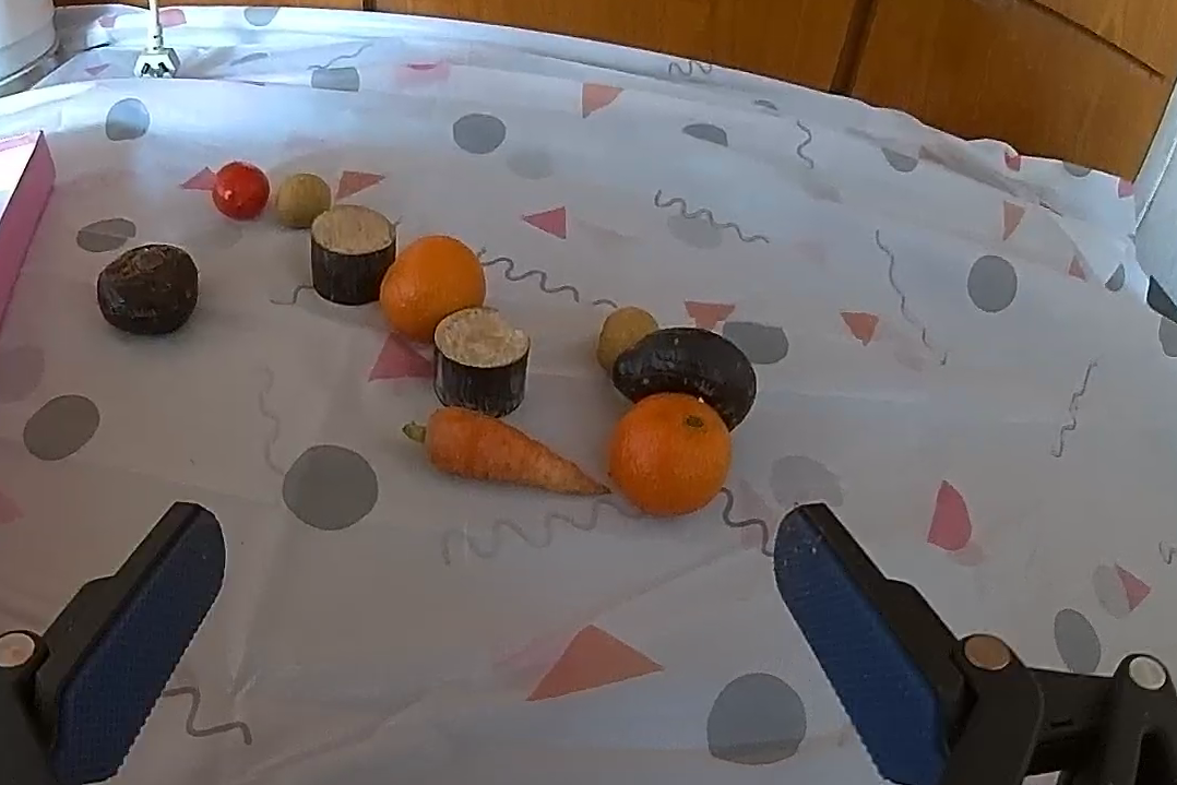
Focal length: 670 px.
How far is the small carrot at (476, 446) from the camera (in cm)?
22.0
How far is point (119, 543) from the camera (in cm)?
17.0
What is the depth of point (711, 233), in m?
0.340
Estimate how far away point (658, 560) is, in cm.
18.9
